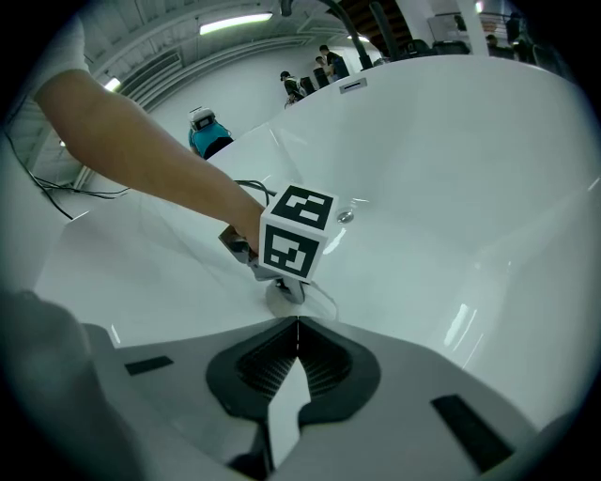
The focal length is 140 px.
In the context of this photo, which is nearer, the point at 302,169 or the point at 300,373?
the point at 300,373

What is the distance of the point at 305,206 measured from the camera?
139 mm

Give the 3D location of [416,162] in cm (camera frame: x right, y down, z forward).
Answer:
(31.3, -23.2, 29.5)

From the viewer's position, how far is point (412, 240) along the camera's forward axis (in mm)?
345

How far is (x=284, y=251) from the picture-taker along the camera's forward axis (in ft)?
0.46

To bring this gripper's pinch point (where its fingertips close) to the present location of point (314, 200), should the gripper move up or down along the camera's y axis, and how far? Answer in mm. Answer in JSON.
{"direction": "up", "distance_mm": 103}

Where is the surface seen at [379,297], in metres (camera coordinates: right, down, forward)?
(0.186, 0.119, 0.307)

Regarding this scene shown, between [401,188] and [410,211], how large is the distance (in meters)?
0.08

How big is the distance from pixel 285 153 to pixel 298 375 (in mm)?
1066

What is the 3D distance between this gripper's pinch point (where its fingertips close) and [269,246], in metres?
0.07

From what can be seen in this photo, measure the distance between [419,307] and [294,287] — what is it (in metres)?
0.28

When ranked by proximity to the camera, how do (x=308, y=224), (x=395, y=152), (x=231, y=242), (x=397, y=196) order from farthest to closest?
(x=397, y=196), (x=395, y=152), (x=231, y=242), (x=308, y=224)

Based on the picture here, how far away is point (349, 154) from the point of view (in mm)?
467

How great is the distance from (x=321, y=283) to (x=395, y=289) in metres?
0.20

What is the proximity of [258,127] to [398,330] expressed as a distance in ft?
3.90

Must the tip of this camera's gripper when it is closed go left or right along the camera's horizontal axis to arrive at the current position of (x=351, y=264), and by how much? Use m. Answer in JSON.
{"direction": "right", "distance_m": 0.151}

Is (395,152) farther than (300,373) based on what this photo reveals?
Yes

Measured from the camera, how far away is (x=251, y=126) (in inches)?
90.33

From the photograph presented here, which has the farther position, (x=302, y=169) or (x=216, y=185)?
(x=302, y=169)

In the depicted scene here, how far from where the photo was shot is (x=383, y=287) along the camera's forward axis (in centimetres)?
31.7

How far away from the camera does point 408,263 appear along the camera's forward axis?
317mm

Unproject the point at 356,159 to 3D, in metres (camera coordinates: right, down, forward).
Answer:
(0.199, -0.326, 0.457)

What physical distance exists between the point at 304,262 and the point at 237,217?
0.10 m

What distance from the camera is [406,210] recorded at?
39.1 centimetres

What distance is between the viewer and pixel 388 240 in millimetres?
385

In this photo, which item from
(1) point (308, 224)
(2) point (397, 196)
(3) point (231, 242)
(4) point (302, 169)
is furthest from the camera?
(4) point (302, 169)

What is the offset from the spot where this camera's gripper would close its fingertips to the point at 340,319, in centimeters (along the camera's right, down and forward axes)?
(9.9, 12.2, 21.1)
